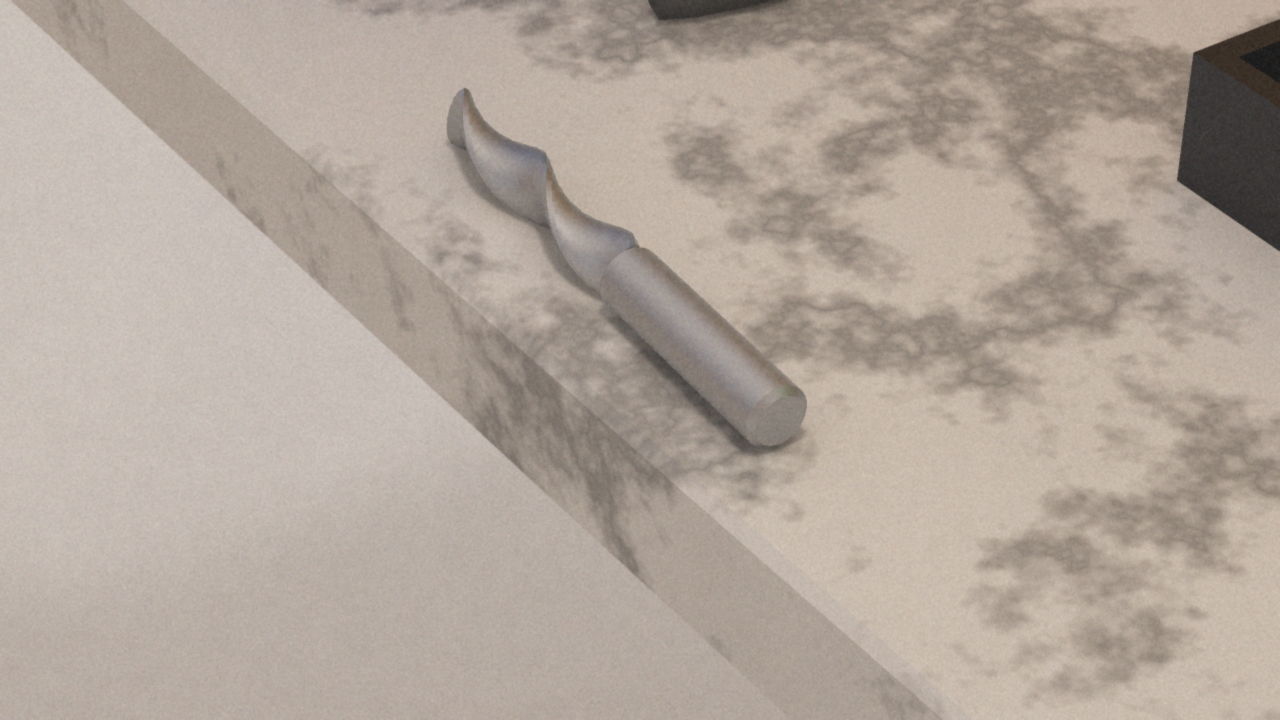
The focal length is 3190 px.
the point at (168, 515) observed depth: 154.1 cm.
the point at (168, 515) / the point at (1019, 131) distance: 102.9 cm.
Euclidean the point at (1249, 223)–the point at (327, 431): 108.9 cm.
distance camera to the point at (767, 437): 48.7 cm.
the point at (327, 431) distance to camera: 159.4 cm.
